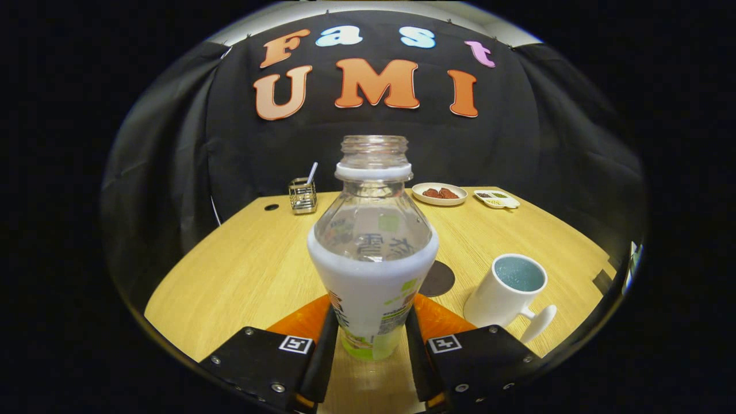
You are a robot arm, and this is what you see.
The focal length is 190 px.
Estimate the distance that separates the small white tray at (497,199) and the dark round coaster at (439,279).
[A] 19.1 inches [B] 43.0 inches [C] 28.6 inches [D] 12.7 inches
A

Depth estimate for the dark round coaster at (439,279), please.
[A] 32.7 inches [B] 22.5 inches [C] 15.4 inches [D] 10.6 inches
D

Which is more close to camera, the wooden table at (241,276) or the small white tray at (497,199)?
[A] the small white tray [B] the wooden table
B

Distance from the white cup at (505,296) to the wooden table at (241,276)?
[A] 27.7 inches [B] 49.5 inches [C] 15.5 inches
C

the camera and pixel (294,330) more than 2 inches apart?
[A] No [B] Yes
B

Tell which is farther away: pixel (324,194) or the white cup at (505,296).
[A] the white cup at (505,296) [B] pixel (324,194)
B

Is pixel (490,256) in excess of 20 inches from the lens?
[A] No [B] Yes
A

